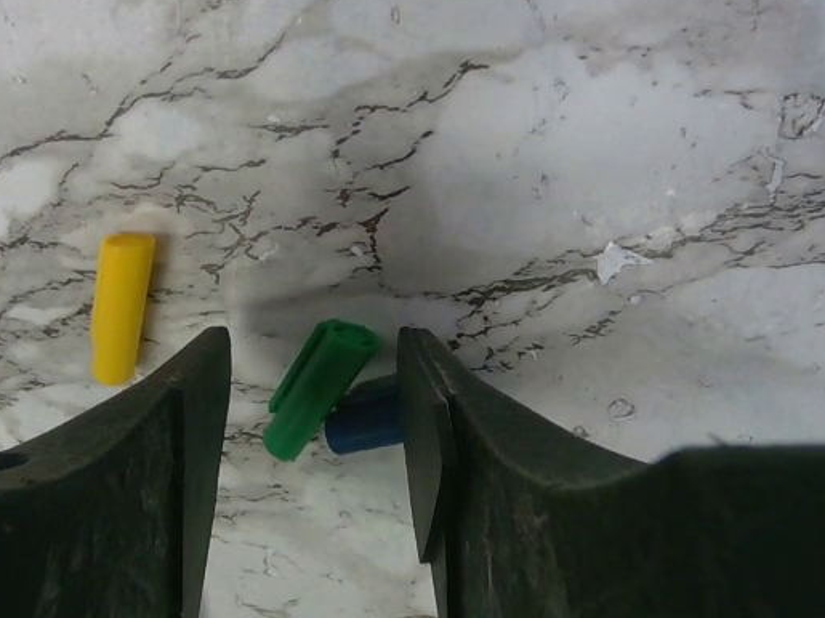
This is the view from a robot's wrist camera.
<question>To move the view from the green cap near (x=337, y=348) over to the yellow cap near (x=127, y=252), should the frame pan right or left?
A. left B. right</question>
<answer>A.</answer>
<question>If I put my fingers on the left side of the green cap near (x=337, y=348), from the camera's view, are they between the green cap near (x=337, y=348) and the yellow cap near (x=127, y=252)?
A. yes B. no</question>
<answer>A.</answer>
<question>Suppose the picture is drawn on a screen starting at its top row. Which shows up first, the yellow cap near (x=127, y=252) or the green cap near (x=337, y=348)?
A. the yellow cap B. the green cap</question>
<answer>A.</answer>
